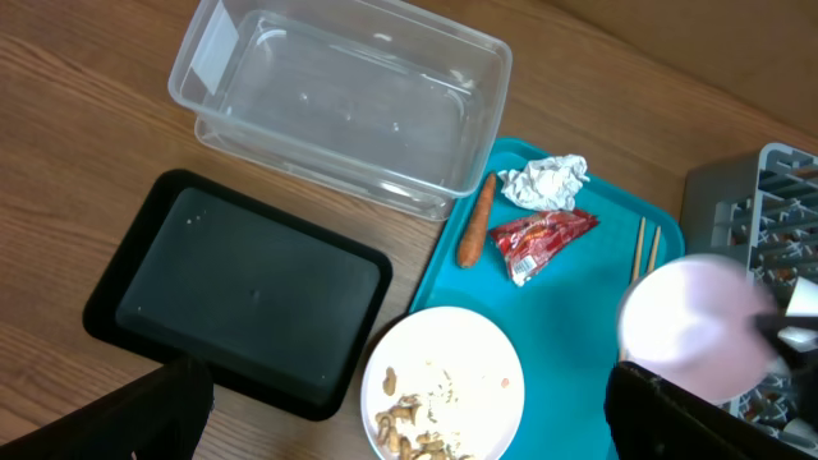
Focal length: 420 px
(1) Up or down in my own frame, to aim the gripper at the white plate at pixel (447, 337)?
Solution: down
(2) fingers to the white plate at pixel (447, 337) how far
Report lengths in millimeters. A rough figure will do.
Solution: 397 mm
